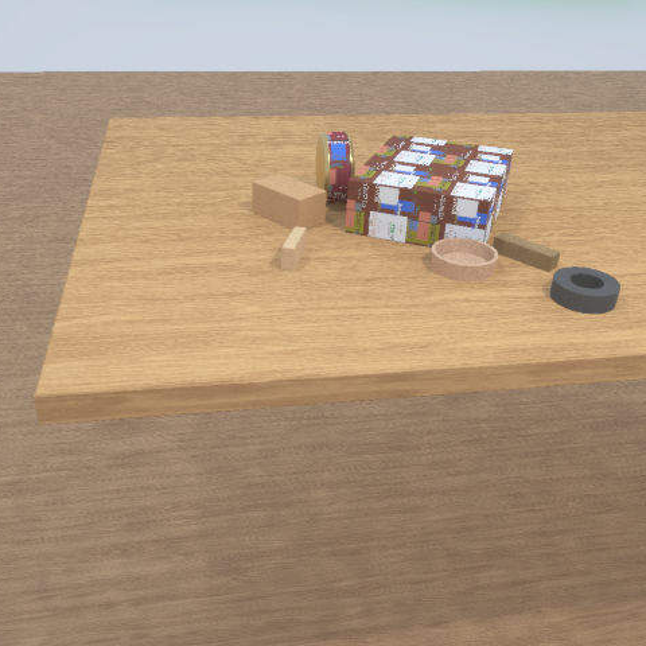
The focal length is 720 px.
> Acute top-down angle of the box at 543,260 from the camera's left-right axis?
43°
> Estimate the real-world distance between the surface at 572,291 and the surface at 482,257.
0.12 m
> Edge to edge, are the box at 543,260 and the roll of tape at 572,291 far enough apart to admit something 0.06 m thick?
no
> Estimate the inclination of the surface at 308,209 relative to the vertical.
0°
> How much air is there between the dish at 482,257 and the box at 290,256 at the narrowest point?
0.13 m
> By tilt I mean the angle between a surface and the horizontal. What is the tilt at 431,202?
90°
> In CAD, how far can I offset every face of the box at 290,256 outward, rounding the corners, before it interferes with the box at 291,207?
0.04 m
